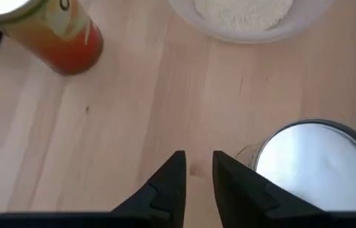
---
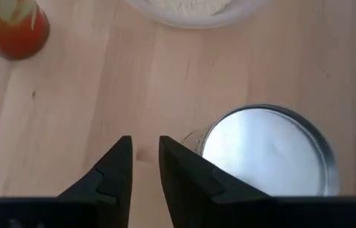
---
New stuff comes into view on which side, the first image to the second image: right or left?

Right.

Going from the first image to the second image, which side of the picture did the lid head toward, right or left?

Left.

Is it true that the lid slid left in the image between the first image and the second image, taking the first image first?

Yes.

